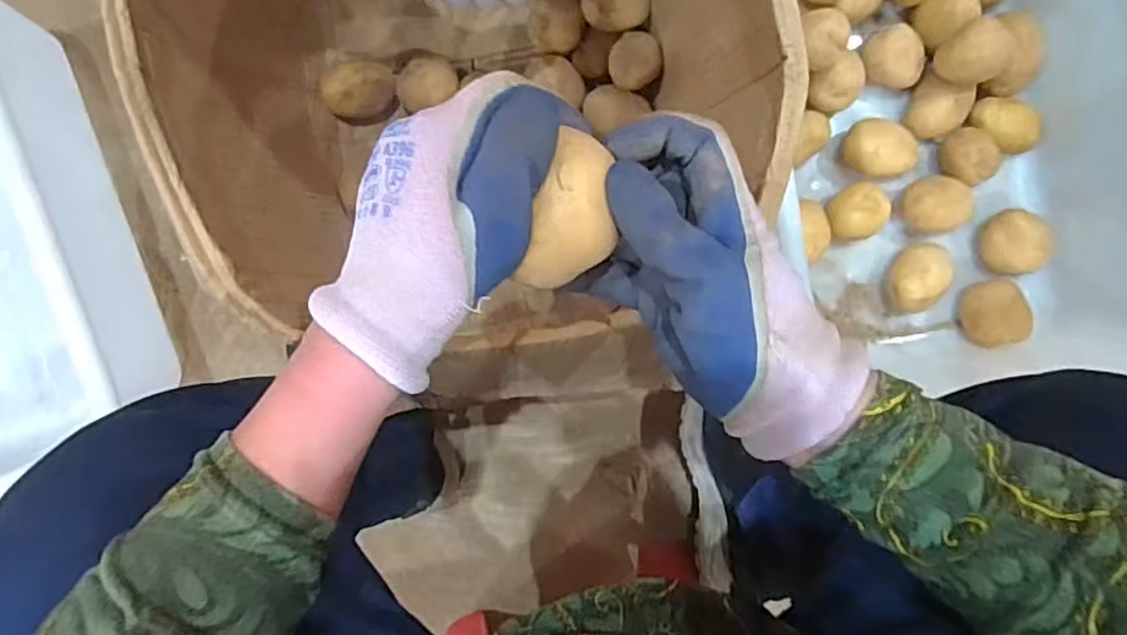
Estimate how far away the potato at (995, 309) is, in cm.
73.8
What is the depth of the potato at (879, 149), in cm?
73.6
